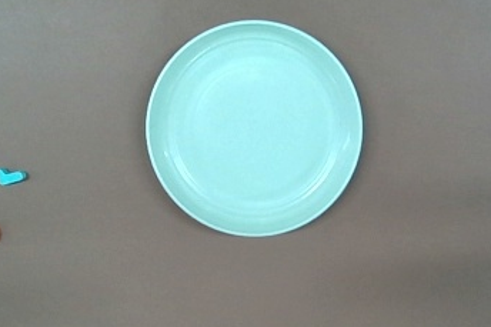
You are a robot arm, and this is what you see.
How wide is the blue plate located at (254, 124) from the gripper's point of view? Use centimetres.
Just about 19.8 centimetres.
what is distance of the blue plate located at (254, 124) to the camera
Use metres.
It's about 0.528 metres away.
